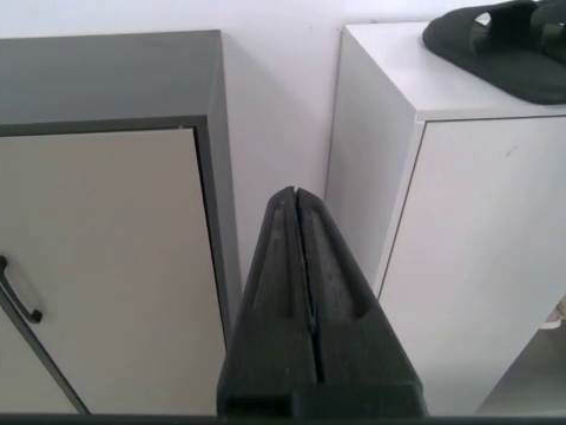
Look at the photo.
Does the camera see point (564, 168) from a shorter distance than point (400, 325)? (Y/N) Y.
How far is the grey cabinet at (65, 82) from where the picture was taken? Around 36.8 cm.
Between the grey cabinet at (65, 82) and point (494, 307), what's the distance? Around 54.6 cm.
distance from point (400, 325) to point (274, 76)? Around 37.5 cm.
What's the length of the vector from point (564, 168) to point (425, 213)? Around 12.5 cm.
camera to point (441, 273) distance pls Around 42.9 cm.
